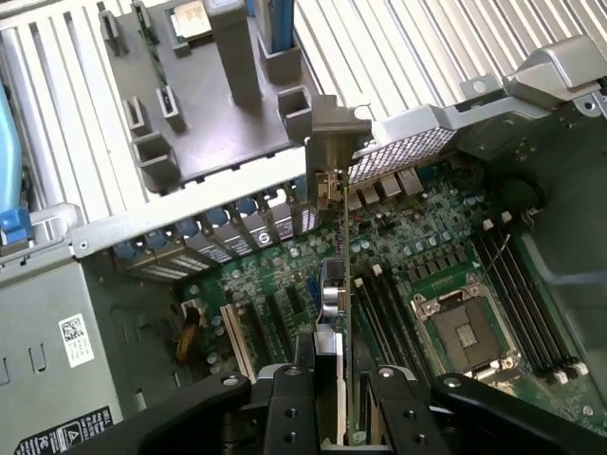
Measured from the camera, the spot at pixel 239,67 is 35.0 cm away.
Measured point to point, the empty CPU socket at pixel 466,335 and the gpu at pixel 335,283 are 24.5 cm apart.
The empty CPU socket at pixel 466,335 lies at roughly 34.1 cm from the camera.
